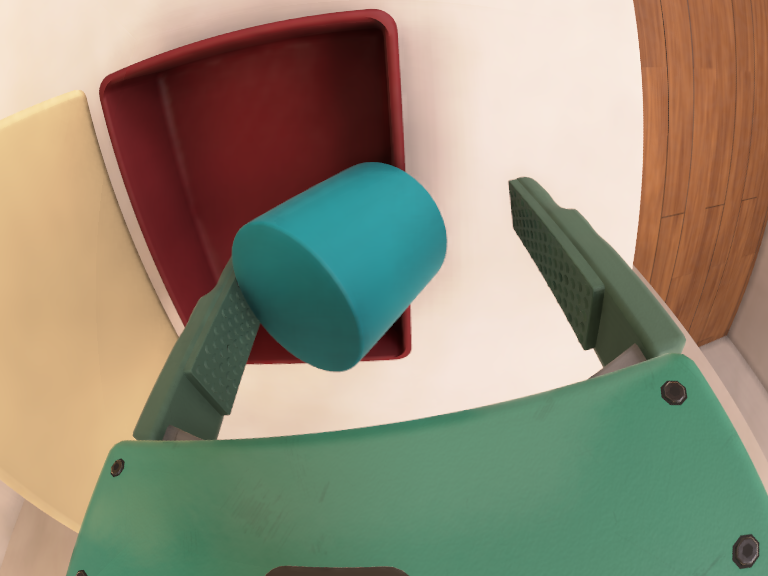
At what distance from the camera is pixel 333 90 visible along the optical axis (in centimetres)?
14.9

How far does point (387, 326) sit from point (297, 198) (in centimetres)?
4.9

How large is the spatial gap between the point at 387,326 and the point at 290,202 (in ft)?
0.159

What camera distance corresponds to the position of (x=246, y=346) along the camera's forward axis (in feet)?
0.404

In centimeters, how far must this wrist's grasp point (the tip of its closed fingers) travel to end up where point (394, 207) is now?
3.2

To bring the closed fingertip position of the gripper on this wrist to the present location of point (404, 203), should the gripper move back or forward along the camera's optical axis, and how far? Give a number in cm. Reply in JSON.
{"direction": "back", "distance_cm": 2.8}

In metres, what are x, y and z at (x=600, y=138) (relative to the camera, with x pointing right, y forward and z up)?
(0.118, 0.164, 0.081)

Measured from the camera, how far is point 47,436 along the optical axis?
9.0cm

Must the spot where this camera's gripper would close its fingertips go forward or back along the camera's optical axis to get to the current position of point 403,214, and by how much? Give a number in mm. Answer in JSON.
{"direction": "back", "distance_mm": 31}

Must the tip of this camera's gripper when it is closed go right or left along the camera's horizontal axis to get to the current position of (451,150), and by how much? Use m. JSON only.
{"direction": "right", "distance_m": 0.034}

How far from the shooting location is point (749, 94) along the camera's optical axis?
751mm

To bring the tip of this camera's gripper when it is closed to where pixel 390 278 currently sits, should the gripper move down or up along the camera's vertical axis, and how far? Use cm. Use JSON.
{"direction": "down", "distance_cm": 1.9}

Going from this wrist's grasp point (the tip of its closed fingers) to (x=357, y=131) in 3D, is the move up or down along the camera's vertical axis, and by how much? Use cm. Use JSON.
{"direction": "up", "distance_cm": 5.2}

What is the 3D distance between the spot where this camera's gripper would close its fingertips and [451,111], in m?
0.073

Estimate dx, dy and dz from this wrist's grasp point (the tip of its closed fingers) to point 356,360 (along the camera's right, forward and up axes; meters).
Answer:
(-0.007, -0.038, -0.043)

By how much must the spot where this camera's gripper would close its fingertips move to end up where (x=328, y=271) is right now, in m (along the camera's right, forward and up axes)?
(-0.013, -0.054, -0.017)

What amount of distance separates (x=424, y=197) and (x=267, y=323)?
2.82 inches

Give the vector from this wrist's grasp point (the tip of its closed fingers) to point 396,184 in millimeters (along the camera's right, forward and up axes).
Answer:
(5, -25, 13)

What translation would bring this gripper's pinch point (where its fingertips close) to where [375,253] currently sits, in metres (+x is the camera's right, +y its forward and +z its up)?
(-0.002, -0.043, -0.012)

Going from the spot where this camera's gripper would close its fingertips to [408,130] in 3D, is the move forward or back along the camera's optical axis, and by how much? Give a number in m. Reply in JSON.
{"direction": "forward", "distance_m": 0.022}
